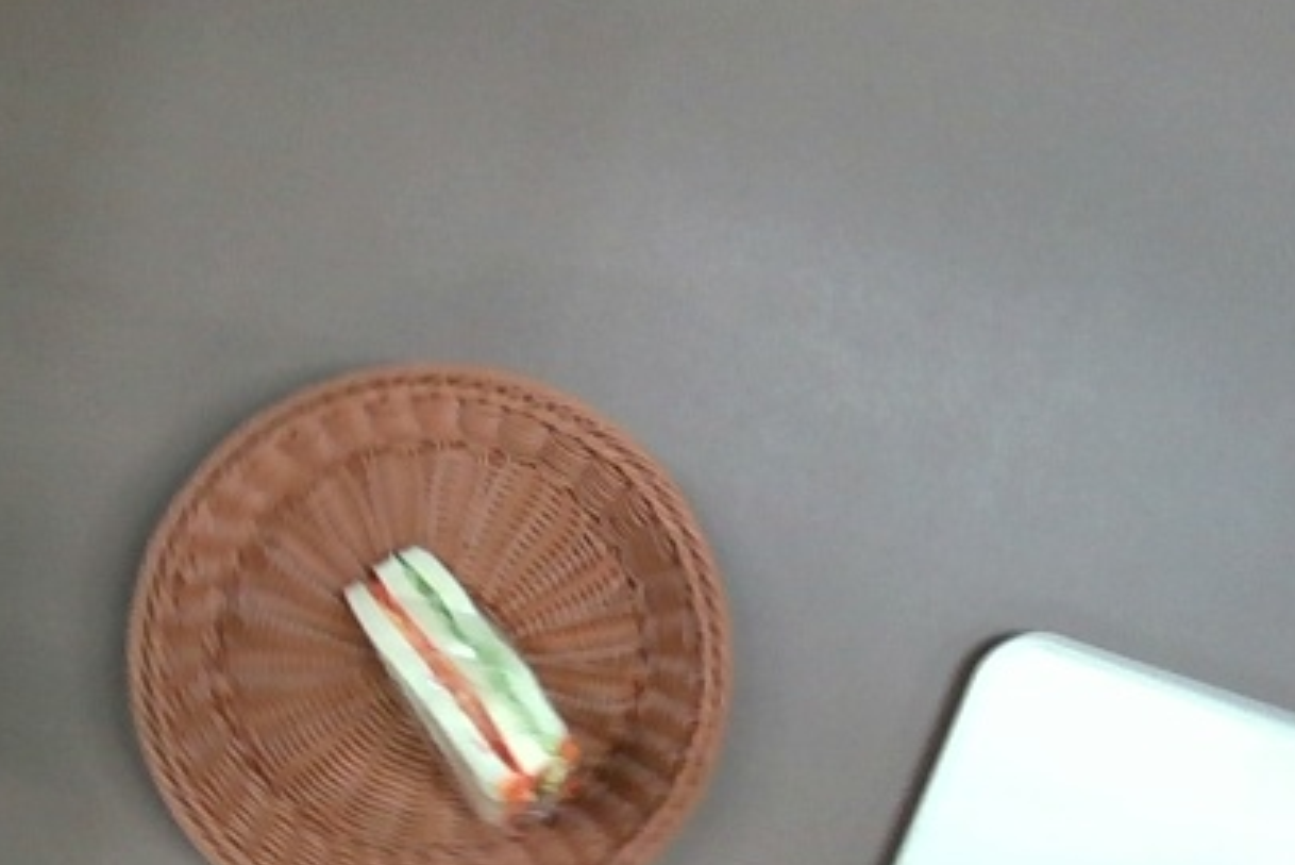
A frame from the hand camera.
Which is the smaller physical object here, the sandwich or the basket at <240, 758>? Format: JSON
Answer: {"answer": "sandwich"}
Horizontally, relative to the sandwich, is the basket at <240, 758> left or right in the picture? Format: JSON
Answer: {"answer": "left"}
